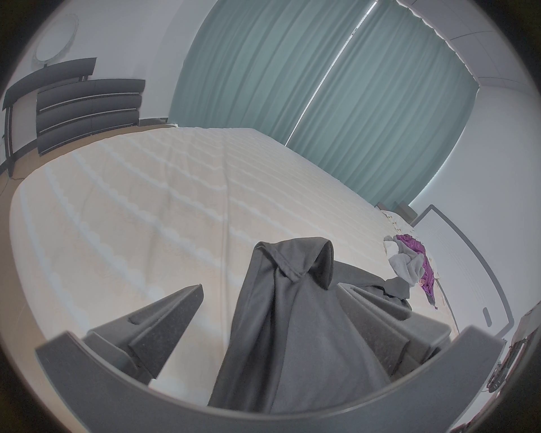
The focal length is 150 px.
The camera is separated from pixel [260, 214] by 31 centimetres.
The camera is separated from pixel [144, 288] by 12 centimetres.
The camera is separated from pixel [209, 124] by 149 centimetres.
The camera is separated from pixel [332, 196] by 70 centimetres.
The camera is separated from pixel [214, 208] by 26 centimetres.
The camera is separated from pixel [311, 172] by 87 centimetres.
